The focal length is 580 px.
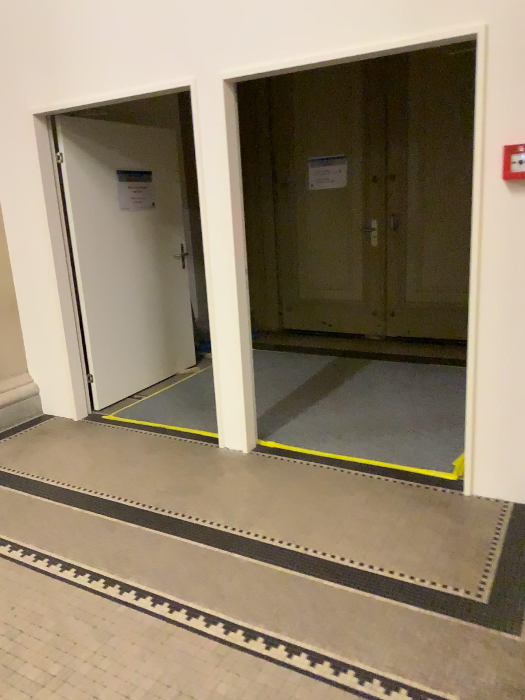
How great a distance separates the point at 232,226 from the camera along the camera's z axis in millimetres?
3070

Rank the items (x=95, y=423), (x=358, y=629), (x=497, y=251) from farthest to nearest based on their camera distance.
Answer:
(x=95, y=423) → (x=497, y=251) → (x=358, y=629)

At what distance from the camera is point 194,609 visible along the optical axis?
206 centimetres

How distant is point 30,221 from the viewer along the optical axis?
12.6ft

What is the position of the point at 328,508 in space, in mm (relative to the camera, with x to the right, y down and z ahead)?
(309, 770, 2680)

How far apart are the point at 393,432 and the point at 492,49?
206cm

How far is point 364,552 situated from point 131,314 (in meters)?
2.74

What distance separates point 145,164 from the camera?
14.5ft

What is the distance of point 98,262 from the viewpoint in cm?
409

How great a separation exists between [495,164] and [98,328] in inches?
111

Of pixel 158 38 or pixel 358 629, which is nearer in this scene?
pixel 358 629

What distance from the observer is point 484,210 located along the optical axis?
2402 mm

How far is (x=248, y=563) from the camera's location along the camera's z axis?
231cm

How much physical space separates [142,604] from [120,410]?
2.16 metres

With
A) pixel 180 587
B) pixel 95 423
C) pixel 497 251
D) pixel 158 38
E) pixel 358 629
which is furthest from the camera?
pixel 95 423

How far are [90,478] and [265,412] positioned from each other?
49.0 inches

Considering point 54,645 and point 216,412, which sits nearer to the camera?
point 54,645

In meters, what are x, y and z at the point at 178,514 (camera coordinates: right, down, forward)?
(-0.39, 0.80, 2.71)

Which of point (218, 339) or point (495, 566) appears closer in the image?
point (495, 566)

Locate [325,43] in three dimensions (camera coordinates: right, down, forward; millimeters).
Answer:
(288, -1339, 2598)

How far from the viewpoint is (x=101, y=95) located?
10.7 ft

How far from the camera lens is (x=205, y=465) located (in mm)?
3217

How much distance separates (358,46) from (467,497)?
2.10 metres
